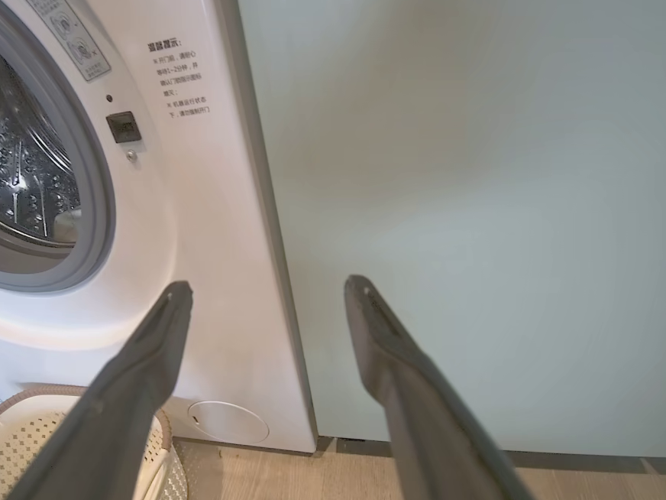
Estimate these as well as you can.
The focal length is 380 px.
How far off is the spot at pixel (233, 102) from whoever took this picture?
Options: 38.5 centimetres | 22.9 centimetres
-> 22.9 centimetres
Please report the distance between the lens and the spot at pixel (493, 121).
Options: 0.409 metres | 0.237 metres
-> 0.237 metres
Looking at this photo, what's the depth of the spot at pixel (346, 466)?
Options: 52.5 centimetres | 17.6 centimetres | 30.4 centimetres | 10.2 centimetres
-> 52.5 centimetres
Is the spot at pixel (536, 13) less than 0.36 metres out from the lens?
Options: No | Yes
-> Yes
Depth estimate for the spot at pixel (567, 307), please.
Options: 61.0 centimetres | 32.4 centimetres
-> 32.4 centimetres
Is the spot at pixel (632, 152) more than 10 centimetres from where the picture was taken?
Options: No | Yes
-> Yes
